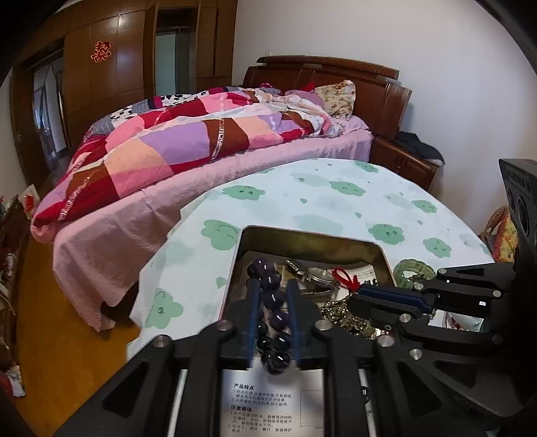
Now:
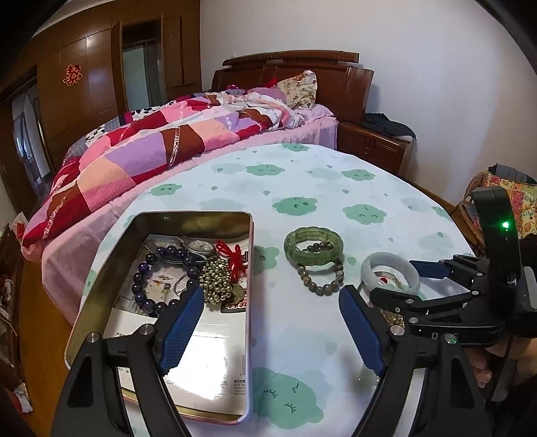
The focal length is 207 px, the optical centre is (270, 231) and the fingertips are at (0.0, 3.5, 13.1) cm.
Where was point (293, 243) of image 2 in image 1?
[401, 275]
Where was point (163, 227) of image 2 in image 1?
[267, 244]
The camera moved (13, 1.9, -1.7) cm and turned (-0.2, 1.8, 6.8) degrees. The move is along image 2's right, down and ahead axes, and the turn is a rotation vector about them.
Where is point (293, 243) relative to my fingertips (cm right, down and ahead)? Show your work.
In image 1: (401, 275)
Lens distortion: too large to triangulate
Estimated depth ≈ 22.9 cm
Right of the camera = (x − centre x) × depth / focal length = (293 − 270) × 22.9 / 207 = 2.5 cm
Down from the camera = (y − centre y) × depth / focal length = (243 − 231) × 22.9 / 207 = 1.3 cm
From the fingertips = (right, down, depth) − fingertips = (2.5, 1.3, 22.9) − (0.0, 3.5, 13.1) = (2.5, -2.2, 9.8) cm
Is that point where the fingertips would close? no
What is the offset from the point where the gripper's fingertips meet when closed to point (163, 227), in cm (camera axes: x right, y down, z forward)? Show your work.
In image 1: (267, 244)
Lens distortion: too large to triangulate
Estimated depth ≈ 23.3 cm
Right of the camera ≈ -13.4 cm
Down from the camera ≈ -0.5 cm
From the fingertips = (right, down, depth) − fingertips = (-13.4, -0.5, 23.3) − (0.0, 3.5, 13.1) = (-13.4, -4.0, 10.2) cm
Is that point where the fingertips would close? no
